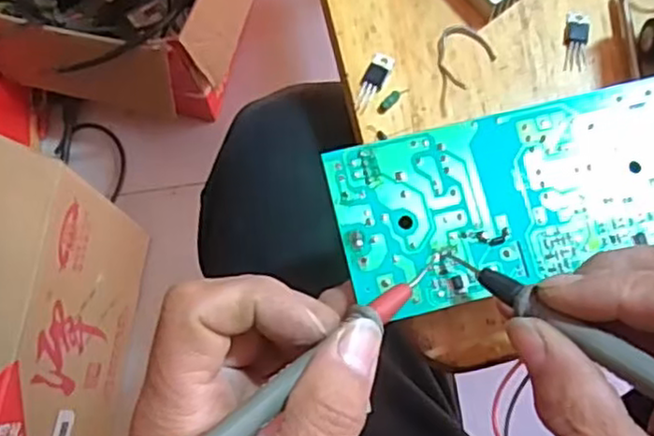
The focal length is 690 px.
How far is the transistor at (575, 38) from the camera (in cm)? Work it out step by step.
Opposite edges: (579, 13), (571, 69)
True span ≈ 2.7 cm
Span in pixels = sqrt((579 - 571)^2 + (69 - 13)^2) = 57 px
Depth = focal length * true span / span in pixels = 690 * 2.7 / 57 = 32.7 cm
